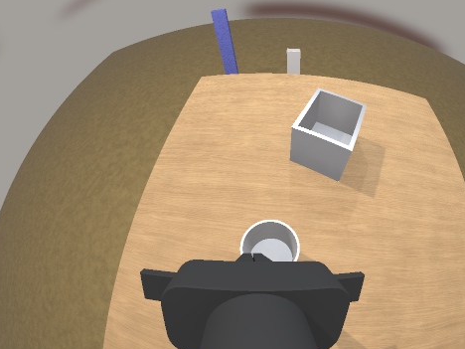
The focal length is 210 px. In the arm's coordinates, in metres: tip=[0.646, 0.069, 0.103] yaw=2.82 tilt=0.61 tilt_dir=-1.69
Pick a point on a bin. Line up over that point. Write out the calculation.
Bin: at (331, 125)
Going straight down, the gripper lands at: (263, 278)
Error right in the image ≈ 0.159 m
Error up in the image ≈ 0.308 m
Image right, in the arm's axes = (cos(yaw), sin(yaw)) = (cos(2.82), sin(2.82)) = (-0.949, 0.316)
Image up, in the arm's axes = (-sin(yaw), cos(yaw)) = (-0.316, -0.949)
Move = error right · image right + error up · image up = 0.159 · (-0.949, 0.316) + 0.308 · (-0.316, -0.949) = (-0.248, -0.242) m
New position = tip + move = (0.646, 0.069) + (-0.248, -0.242) = (0.398, -0.173) m
Distance to move = √((-0.248)² + (-0.242)²) = 0.347 m
Lined up before the move (within 0.02 m)? 0.347 ≥ 0.02, so no
